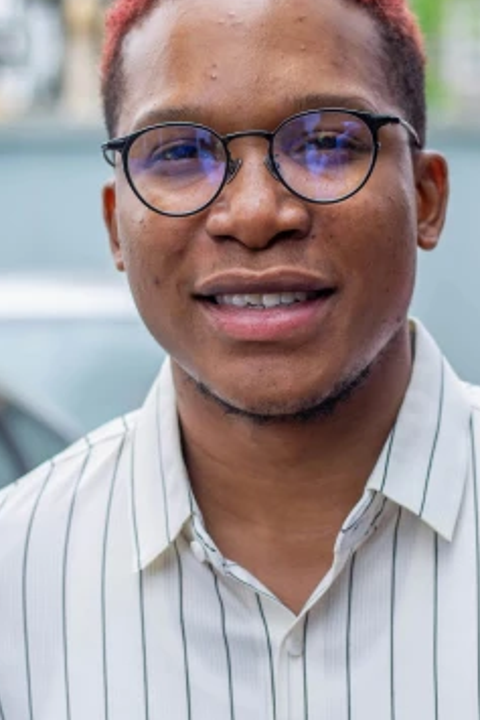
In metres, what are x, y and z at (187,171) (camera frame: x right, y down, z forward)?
(-0.04, -0.15, 1.44)

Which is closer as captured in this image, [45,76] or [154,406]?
[154,406]

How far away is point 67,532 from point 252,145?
0.37 metres

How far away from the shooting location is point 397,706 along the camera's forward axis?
54.9 inches

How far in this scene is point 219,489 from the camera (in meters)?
1.52

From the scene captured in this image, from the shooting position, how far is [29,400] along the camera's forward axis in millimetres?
3587

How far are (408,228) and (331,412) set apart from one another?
160 millimetres

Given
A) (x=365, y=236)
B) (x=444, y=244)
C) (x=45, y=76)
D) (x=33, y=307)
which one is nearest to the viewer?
(x=365, y=236)

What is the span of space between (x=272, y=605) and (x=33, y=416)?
2.14m

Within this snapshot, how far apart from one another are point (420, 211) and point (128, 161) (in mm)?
282

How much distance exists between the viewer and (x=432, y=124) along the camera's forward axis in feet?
32.1

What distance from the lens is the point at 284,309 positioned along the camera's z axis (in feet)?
4.61

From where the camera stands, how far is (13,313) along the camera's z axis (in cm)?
589

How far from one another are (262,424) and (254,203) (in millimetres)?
181

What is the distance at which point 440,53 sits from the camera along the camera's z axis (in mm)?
26516

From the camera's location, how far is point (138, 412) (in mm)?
1637

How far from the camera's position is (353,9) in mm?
1446

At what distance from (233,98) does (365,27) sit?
0.44 feet

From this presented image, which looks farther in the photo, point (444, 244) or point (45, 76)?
point (45, 76)

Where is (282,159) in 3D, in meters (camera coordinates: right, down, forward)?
(0.03, -0.16, 1.41)

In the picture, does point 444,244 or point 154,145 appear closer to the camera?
point 154,145

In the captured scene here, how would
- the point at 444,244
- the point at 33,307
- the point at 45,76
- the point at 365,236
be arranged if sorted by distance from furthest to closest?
the point at 45,76 → the point at 444,244 → the point at 33,307 → the point at 365,236

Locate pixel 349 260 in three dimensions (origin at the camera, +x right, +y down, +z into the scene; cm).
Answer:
(8, -8, 141)
